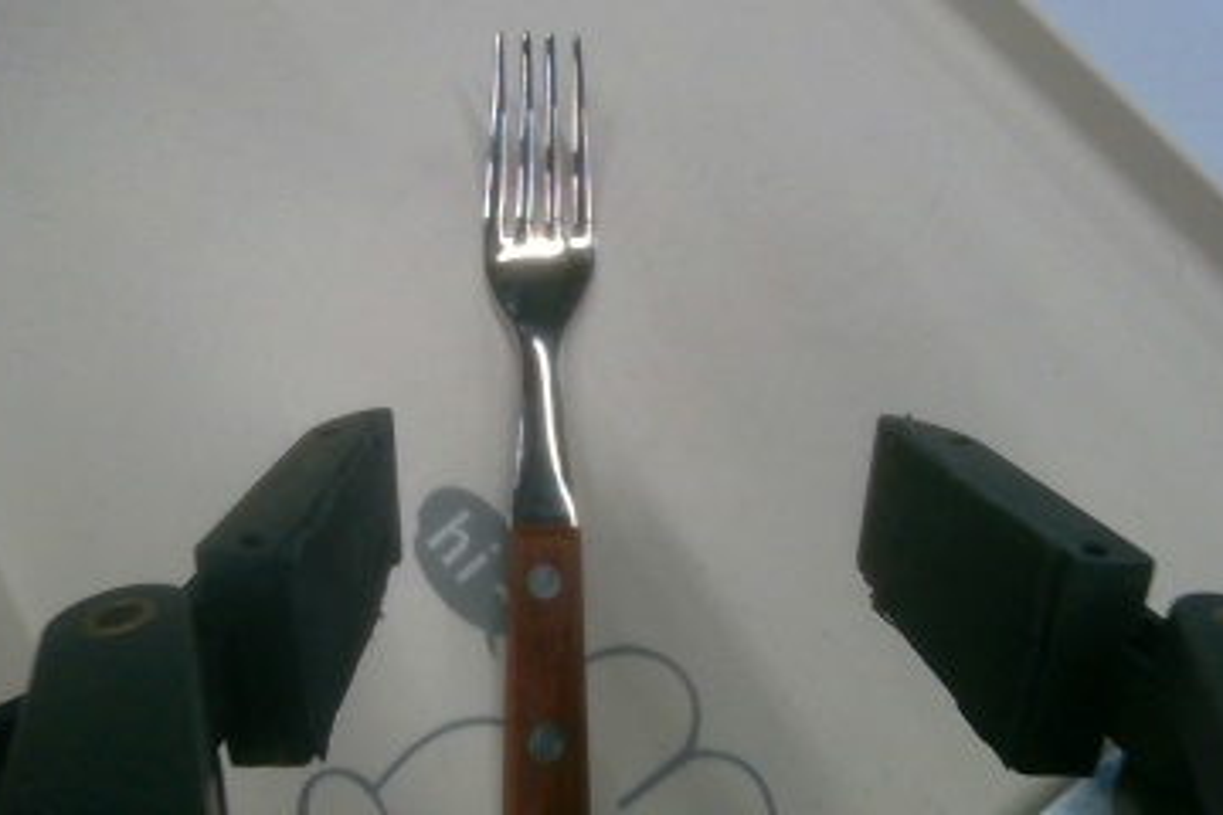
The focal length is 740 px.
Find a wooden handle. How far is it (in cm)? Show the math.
Location: (545, 701)
Edge pixels: (507, 670), (582, 670)
Apparent size = 582 - 507 = 75 px
Actual size: about 1.3 cm
Distance from the camera = focal length * actual size / apparent size = 740 * 1.3 / 75 = 12.8 cm
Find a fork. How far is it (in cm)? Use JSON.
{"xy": [535, 236], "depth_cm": 16.0}
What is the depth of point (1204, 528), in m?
0.15
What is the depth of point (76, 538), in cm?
13.8
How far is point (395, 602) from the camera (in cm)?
13.7
